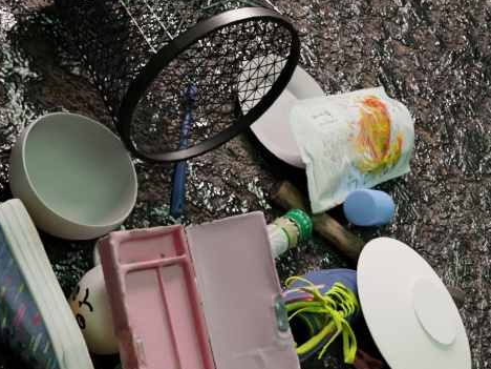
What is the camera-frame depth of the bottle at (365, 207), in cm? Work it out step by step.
Edges: (342, 207), (395, 208)
Real span parallel to the image plane ≈ 7.1 cm
Apparent span = √((395 − 342)² + (208 − 207)²) = 53 px
Focal length ≈ 960 px
Distance = focal length × real span ÷ apparent span = 960 × 7.1 ÷ 53 = 128.6 cm
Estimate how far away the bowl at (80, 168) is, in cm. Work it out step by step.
Edges: (8, 178), (137, 178)
Real span parallel to the image plane ≈ 13.2 cm
Apparent span = 137 − 8 = 129 px
Distance = focal length × real span ÷ apparent span = 960 × 13.2 ÷ 129 = 98.2 cm
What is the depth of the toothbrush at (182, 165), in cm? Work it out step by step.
Edges: (191, 84), (175, 218)
Real span parallel to the image plane ≈ 16.0 cm
Apparent span = √((191 − 175)² + (218 − 84)²) = 135 px
Distance = focal length × real span ÷ apparent span = 960 × 16.0 ÷ 135 = 113.8 cm
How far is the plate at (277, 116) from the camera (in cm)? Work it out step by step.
Edges: (298, 64), (298, 168)
Real span parallel to the image plane ≈ 13.8 cm
Apparent span = 168 − 64 = 104 px
Distance = focal length × real span ÷ apparent span = 960 × 13.8 ÷ 104 = 127.4 cm
